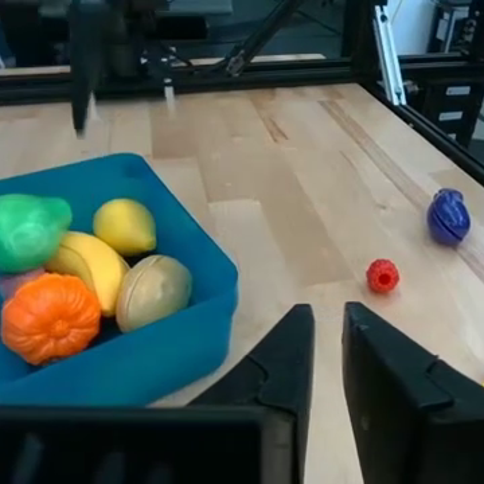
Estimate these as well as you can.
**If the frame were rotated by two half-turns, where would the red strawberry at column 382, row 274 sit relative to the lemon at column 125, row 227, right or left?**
Right.

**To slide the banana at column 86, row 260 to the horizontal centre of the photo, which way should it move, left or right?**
Right.

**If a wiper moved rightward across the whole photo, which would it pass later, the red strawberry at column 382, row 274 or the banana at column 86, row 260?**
The red strawberry.

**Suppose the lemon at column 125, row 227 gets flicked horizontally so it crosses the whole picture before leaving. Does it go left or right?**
Right.

